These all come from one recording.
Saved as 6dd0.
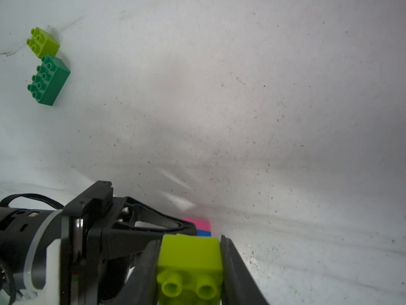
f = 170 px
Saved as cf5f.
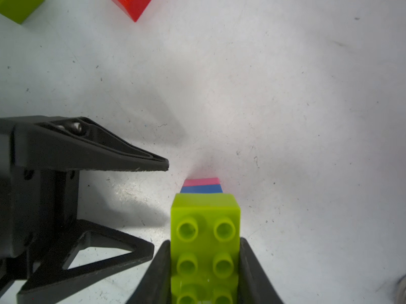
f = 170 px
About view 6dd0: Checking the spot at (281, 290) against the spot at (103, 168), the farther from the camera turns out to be the spot at (103, 168).
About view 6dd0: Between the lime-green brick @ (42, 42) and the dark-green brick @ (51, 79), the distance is 0.055 m.
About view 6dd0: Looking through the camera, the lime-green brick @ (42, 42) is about 0.234 m away.
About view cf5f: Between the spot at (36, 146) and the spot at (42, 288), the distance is 0.079 m.
